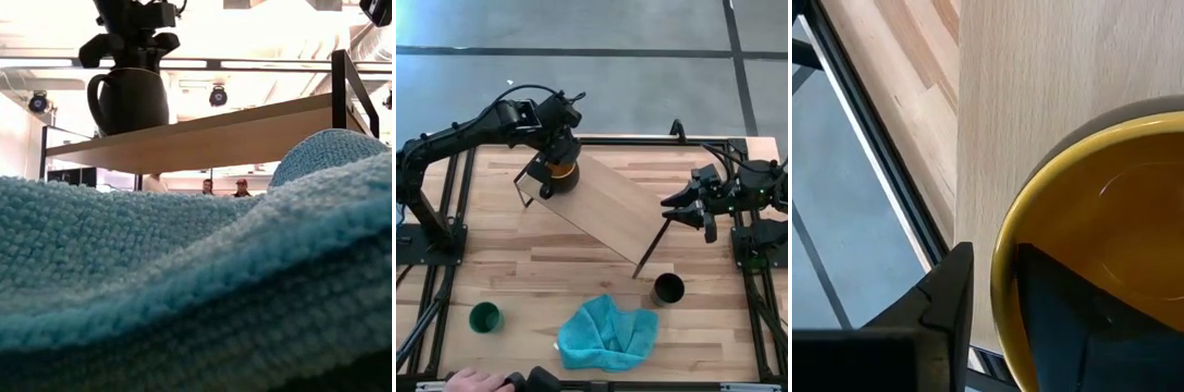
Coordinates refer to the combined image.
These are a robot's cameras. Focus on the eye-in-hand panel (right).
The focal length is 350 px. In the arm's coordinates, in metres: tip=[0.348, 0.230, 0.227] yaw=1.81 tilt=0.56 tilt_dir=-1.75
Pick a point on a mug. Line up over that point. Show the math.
Mug: at (1162, 240)
Where the gripper would land: (1001, 260)
Offset right in the picture ≈ 0.043 m
Offset up in the picture ≈ -0.002 m
Picture right, in the arm's axes = (cos(yaw), sin(yaw)) = (cos(1.81), sin(1.81)) = (-0.237, 0.972)
Picture up, in the arm's axes = (-sin(yaw), cos(yaw)) = (-0.972, -0.237)
Move = offset right * picture right + offset up * picture up = 0.043 * (-0.237, 0.972) + (-0.002) * (-0.972, -0.237) = (-0.008, 0.042) m
Target = tip + move = (0.348, 0.230) + (-0.008, 0.042) = (0.340, 0.272) m
Length of the move = sqrt((-0.008)^2 + 0.042^2) = 0.043 m
Lined up before the move (within 0.02 m)? 0.043 >= 0.02, so no
